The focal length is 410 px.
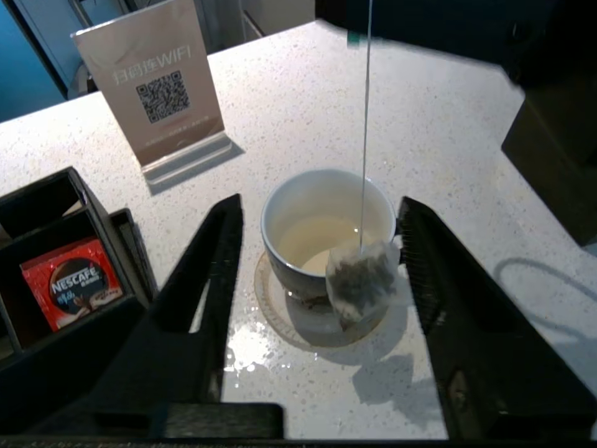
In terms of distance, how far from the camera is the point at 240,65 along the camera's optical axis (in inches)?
20.77

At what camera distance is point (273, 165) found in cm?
43.4

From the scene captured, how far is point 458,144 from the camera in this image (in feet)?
1.434

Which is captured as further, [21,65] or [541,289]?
[21,65]

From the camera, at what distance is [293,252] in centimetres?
30.0

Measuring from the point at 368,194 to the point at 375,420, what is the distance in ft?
0.546

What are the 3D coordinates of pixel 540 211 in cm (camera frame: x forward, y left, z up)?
(38.8, -23.0, 1.2)

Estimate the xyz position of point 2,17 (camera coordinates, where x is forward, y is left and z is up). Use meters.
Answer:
(1.271, 0.952, 0.663)

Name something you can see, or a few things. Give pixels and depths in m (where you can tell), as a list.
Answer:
- red sachet (71, 282): 0.310 m
- cup (286, 205): 0.297 m
- tea bag (360, 282)
- black organiser (0, 299): 0.275 m

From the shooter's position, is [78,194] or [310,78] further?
[310,78]

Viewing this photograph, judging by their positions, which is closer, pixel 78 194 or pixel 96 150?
pixel 78 194

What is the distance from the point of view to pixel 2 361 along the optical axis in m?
0.262

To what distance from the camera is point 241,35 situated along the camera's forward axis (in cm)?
141.5

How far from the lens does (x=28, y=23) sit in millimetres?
1360

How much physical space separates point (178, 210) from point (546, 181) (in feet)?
1.157

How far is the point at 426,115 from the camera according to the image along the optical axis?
1.520ft

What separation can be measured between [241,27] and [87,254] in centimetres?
127.1

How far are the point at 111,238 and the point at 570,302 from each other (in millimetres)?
380
